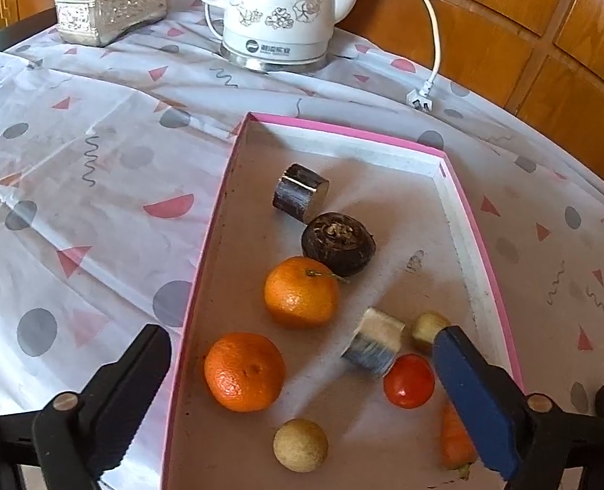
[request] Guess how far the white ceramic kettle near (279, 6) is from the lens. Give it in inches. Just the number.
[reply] 13.8
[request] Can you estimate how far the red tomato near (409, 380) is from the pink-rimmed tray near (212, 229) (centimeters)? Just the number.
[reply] 14.3
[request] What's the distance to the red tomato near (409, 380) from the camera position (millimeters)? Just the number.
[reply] 172
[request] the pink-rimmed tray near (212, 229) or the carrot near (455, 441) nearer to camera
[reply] carrot
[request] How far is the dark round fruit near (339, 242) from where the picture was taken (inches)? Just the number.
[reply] 8.7
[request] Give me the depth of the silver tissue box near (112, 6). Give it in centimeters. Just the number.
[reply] 38.6
